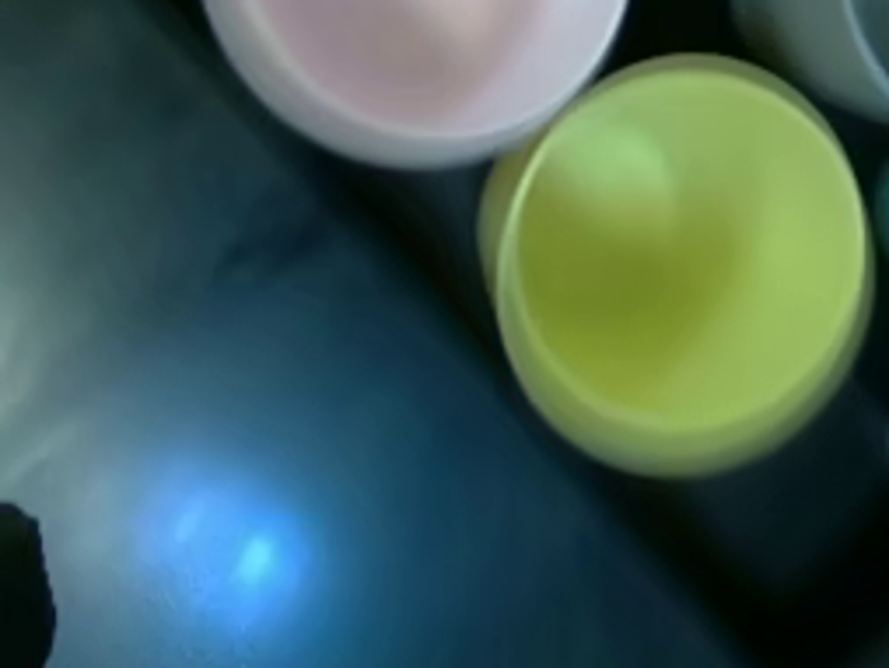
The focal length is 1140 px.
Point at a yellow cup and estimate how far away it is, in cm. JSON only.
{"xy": [701, 208], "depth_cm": 24.8}
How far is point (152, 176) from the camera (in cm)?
27.4
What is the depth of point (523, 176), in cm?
20.5
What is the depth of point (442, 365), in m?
0.30
